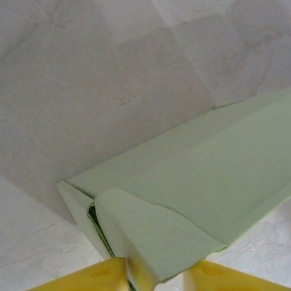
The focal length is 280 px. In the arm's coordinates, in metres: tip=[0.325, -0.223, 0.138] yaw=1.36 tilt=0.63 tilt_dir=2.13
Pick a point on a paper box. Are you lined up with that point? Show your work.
Paper box: pixel (241, 160)
Going straight down, the gripper lands at: (82, 216)
Offset right in the image ≈ 0.042 m
Offset up in the image ≈ 0.037 m
Image right, in the arm's axes = (cos(yaw), sin(yaw)) = (cos(1.36), sin(1.36)) = (0.209, 0.978)
Image up, in the arm's axes = (-sin(yaw), cos(yaw)) = (-0.978, 0.209)
Move = offset right × image right + offset up × image up = 0.042 × (0.209, 0.978) + 0.037 × (-0.978, 0.209) = (-0.027, 0.049) m
Target = tip + move = (0.325, -0.223) + (-0.027, 0.049) = (0.298, -0.174) m
Distance to move = √((-0.027)² + 0.049²) = 0.056 m
Lined up (within 0.02 m)? 0.056 ≥ 0.02, so no
